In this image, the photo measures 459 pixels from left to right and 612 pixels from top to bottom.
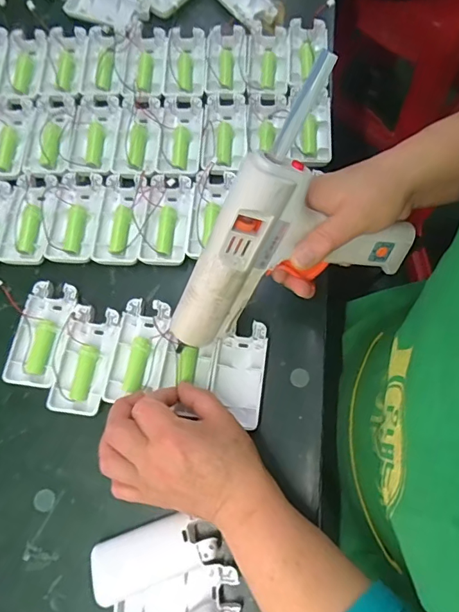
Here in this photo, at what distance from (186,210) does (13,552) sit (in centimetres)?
33.5

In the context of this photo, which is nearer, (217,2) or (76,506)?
(76,506)

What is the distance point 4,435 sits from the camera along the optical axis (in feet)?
1.44

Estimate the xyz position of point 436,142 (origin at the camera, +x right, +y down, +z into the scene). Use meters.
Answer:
(0.161, -0.128, 0.339)

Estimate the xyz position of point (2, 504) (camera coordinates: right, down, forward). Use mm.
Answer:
(-190, 168, 422)

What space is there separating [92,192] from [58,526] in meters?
0.31

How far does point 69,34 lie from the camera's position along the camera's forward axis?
22.12 inches

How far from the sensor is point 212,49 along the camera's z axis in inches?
21.27

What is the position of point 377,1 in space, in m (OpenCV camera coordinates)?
(0.324, -0.665, 0.955)

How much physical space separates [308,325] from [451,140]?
20.3 centimetres

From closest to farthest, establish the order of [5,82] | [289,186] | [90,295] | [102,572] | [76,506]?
[289,186]
[102,572]
[76,506]
[90,295]
[5,82]

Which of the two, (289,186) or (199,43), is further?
(199,43)

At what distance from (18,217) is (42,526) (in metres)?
0.29

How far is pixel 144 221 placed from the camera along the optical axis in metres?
0.47

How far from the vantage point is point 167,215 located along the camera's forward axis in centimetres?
46.8

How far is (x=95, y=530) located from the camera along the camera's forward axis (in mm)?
409

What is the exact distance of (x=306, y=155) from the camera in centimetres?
48.1

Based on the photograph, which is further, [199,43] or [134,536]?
[199,43]

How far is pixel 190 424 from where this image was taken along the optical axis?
14.30 inches

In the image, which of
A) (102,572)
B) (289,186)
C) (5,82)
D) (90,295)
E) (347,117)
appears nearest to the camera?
(289,186)

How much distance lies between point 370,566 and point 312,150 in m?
0.46

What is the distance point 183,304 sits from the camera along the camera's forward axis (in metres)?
0.38

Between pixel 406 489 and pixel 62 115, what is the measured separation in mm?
496
